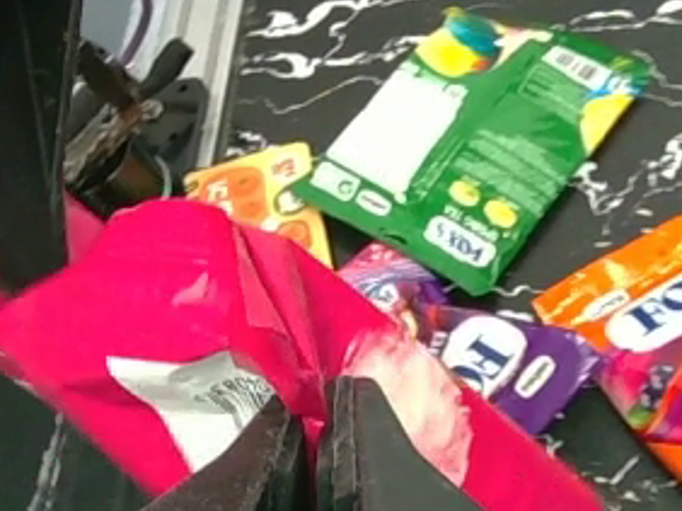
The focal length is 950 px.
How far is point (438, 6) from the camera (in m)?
0.620
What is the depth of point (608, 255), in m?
0.502
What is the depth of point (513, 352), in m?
0.448
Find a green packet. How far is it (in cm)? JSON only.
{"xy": [472, 139], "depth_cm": 53.1}
